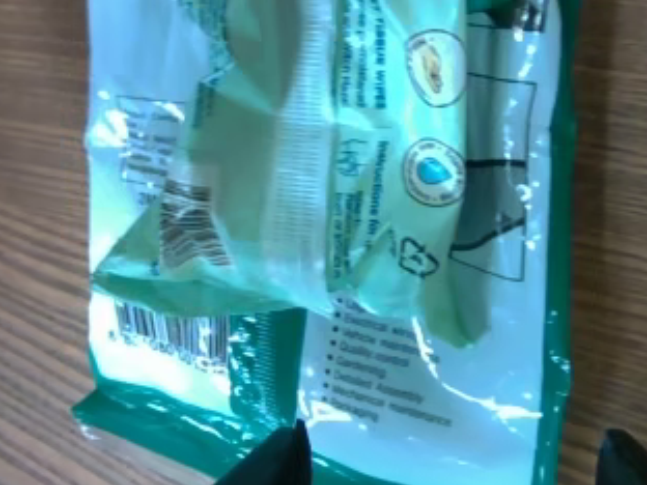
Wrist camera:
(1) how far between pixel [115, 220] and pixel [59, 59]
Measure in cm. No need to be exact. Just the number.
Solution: 6
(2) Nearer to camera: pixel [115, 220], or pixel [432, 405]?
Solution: pixel [432, 405]
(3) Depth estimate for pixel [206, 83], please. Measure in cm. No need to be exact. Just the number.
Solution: 12
